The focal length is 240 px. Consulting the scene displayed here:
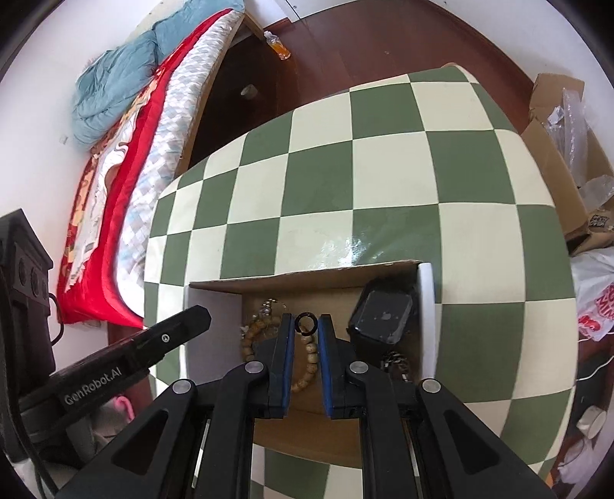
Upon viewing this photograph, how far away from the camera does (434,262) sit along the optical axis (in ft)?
0.525

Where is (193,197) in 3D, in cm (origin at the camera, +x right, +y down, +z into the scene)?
(-16.5, -9.5, 31.4)

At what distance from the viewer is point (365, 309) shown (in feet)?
0.422

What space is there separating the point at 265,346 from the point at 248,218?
0.602 feet

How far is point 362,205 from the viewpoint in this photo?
19.5 centimetres

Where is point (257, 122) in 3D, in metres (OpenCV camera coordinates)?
(-0.220, -0.642, 0.950)

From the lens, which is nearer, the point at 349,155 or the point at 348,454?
the point at 348,454

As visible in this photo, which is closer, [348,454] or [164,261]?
[348,454]

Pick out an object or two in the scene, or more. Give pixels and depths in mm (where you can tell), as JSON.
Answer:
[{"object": "open cardboard box", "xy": [425, 307], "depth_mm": 98}, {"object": "wooden bead bracelet", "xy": [311, 369]}, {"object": "orange bottle", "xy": [278, 46]}, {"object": "small black ring", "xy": [306, 325]}, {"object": "green-and-cream checked table", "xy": [384, 192], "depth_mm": 188}, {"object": "red cover", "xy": [115, 192], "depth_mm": 428}]

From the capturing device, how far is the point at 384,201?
0.612ft

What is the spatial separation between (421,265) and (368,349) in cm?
5.8

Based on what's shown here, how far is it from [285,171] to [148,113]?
0.624m

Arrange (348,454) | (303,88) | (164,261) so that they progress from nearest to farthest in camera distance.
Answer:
(348,454) → (164,261) → (303,88)

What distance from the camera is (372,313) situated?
126mm

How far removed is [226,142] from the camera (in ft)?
3.341

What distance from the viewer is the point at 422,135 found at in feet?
0.584

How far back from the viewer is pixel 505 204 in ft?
0.448

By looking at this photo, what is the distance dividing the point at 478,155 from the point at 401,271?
0.144 metres
